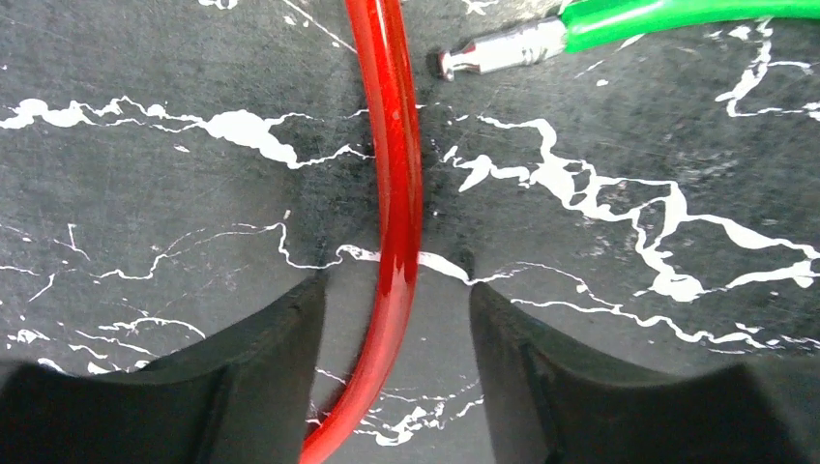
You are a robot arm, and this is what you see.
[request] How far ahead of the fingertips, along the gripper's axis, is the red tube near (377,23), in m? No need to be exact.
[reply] Estimated 0.04 metres.
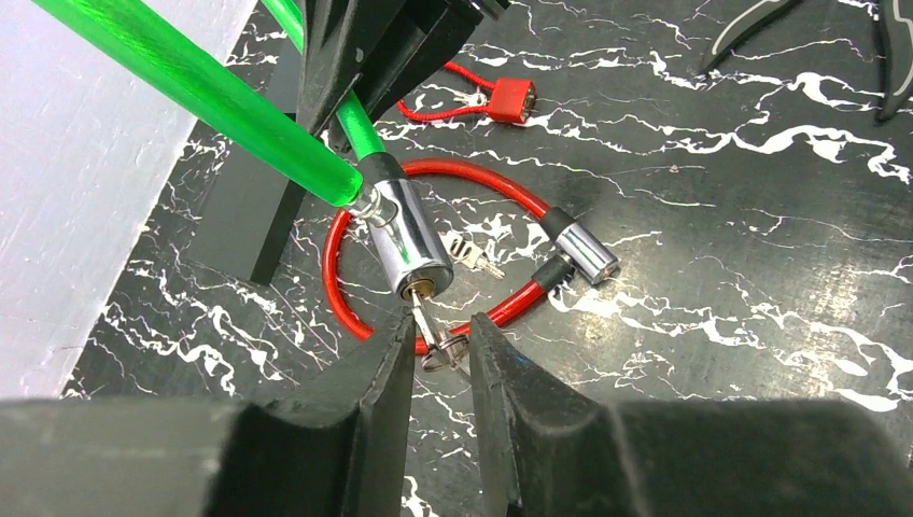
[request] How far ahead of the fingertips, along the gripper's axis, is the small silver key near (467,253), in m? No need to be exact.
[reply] Estimated 0.17 metres.
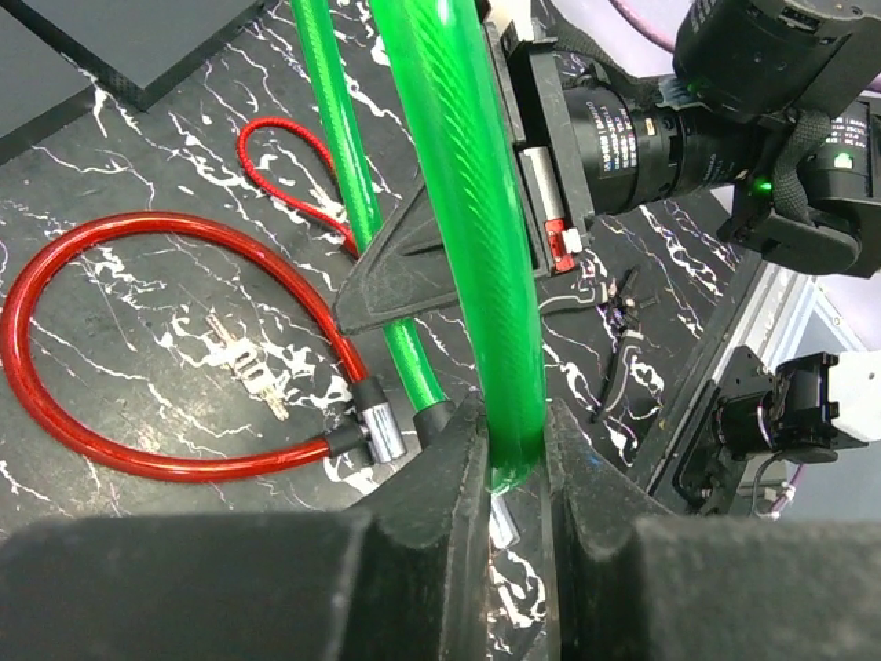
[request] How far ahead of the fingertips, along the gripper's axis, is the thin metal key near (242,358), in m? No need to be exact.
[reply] Estimated 0.16 metres.
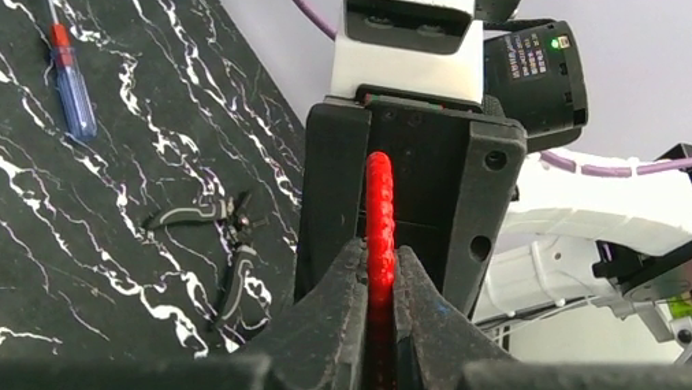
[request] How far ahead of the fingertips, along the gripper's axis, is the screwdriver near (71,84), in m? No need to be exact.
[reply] Estimated 0.30 metres.
